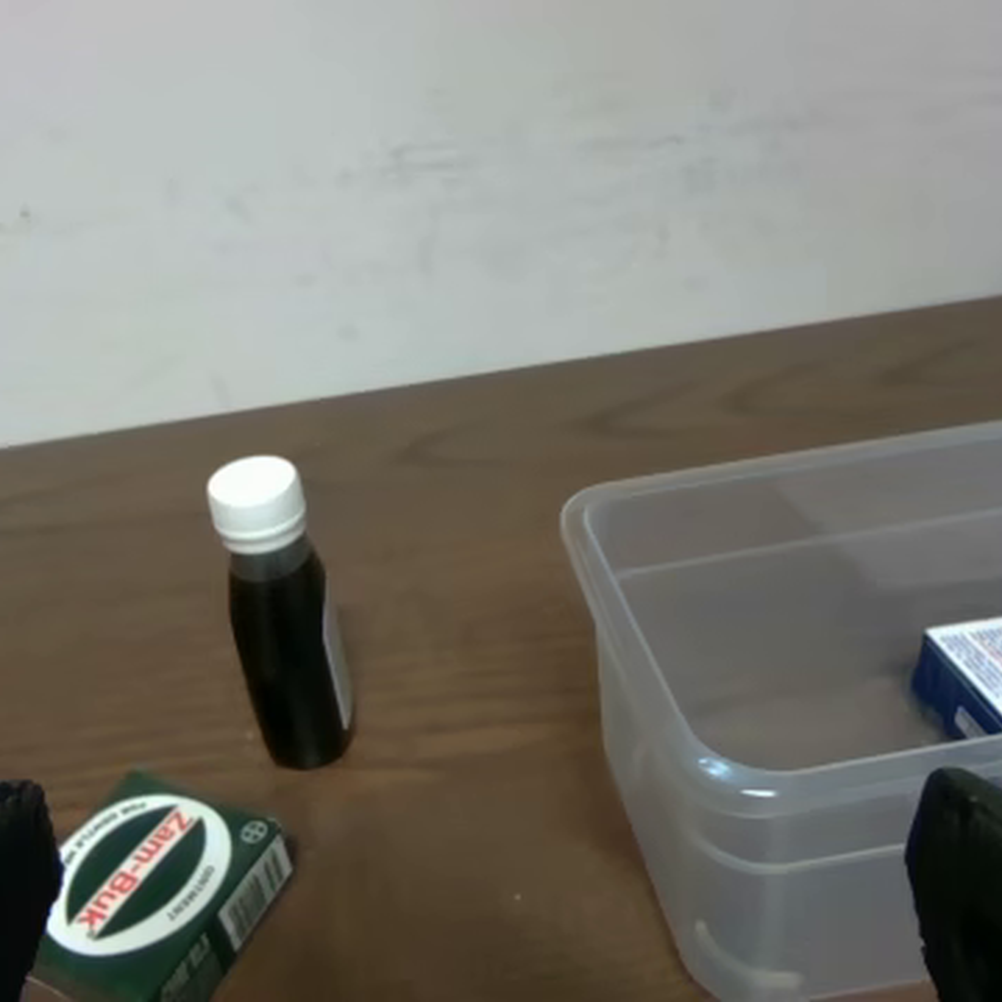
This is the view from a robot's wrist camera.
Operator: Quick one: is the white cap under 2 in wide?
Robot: Yes.
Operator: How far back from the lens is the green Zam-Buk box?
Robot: Around 11.0 in.
